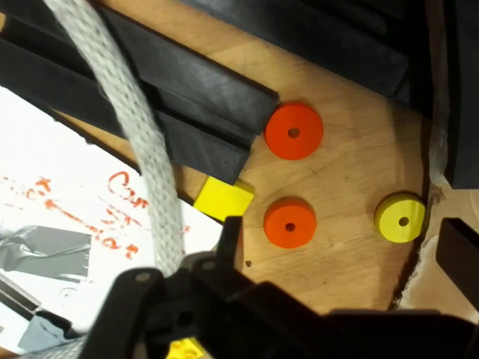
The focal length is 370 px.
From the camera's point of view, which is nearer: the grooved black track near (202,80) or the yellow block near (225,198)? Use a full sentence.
Between the grooved black track near (202,80) and the yellow block near (225,198), the one that comes first in depth is the grooved black track.

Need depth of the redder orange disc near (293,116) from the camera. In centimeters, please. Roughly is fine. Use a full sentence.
Relative to the camera, the redder orange disc near (293,116) sits at a depth of 22cm.

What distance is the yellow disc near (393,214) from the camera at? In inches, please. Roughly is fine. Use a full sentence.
The yellow disc near (393,214) appears at a camera distance of 10in.

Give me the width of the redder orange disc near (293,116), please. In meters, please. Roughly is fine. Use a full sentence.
From the image, the width of the redder orange disc near (293,116) is estimated at 0.03m.

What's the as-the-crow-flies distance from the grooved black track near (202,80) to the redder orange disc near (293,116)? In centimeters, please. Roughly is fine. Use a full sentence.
As the crow flies, the grooved black track near (202,80) to the redder orange disc near (293,116) is 6cm.

